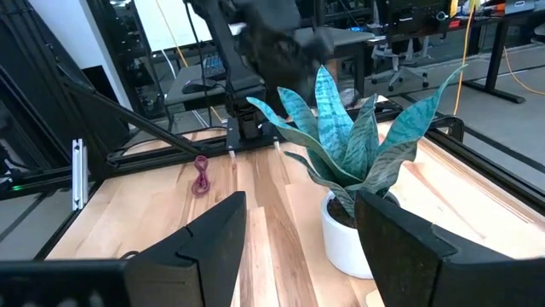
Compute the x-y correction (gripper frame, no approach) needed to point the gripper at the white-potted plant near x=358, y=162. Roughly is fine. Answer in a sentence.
To center the white-potted plant near x=358, y=162 on the tool axis, the gripper moves 7 cm to the right and 5 cm down.

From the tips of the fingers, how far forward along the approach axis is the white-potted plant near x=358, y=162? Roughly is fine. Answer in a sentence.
Counting only the direction the gripper points, the white-potted plant near x=358, y=162 is ahead of the jaw tips by 16 cm.

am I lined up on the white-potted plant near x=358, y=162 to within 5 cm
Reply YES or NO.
NO

